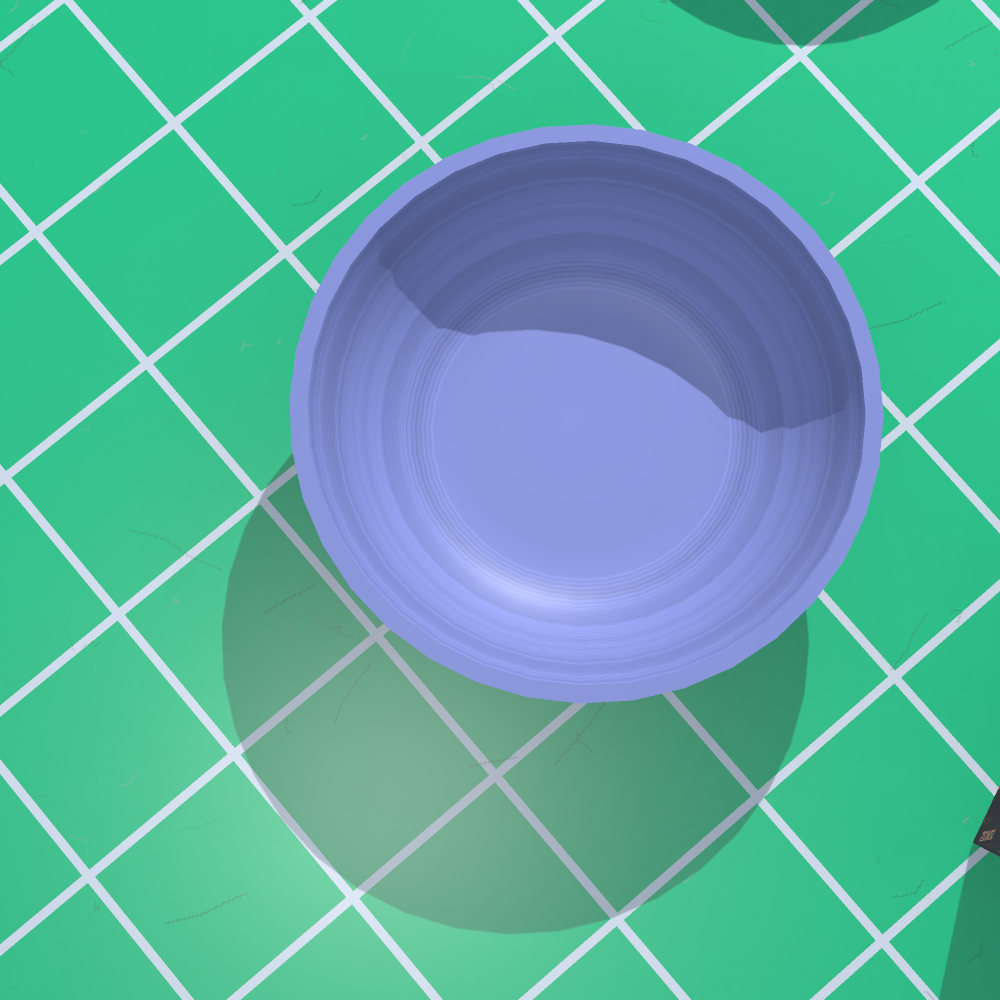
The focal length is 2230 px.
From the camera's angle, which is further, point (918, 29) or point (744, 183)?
point (918, 29)

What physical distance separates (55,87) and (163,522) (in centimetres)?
8.4

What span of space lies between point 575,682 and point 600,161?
0.300 ft

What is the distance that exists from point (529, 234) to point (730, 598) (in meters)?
0.074

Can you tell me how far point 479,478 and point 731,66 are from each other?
91 mm

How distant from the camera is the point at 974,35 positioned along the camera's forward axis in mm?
414

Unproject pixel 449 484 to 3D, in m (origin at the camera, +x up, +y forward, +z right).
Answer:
(0.003, 0.393, -0.009)

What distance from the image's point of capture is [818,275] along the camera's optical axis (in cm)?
38.1

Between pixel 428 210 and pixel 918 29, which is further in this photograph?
pixel 918 29

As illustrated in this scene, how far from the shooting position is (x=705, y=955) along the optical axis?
382mm

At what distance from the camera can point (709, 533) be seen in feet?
1.281

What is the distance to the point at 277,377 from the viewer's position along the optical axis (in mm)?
400

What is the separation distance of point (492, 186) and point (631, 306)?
3.4 cm

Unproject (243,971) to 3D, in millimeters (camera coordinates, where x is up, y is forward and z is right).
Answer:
(-81, 381, -44)

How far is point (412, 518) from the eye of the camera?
38.8 cm

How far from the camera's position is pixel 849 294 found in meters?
0.380

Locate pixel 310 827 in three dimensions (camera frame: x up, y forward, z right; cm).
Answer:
(-5.7, 38.5, -3.3)

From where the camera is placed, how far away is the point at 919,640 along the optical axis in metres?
0.392

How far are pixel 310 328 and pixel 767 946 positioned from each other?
131 mm

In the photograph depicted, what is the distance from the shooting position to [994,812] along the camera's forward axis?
1.245 feet
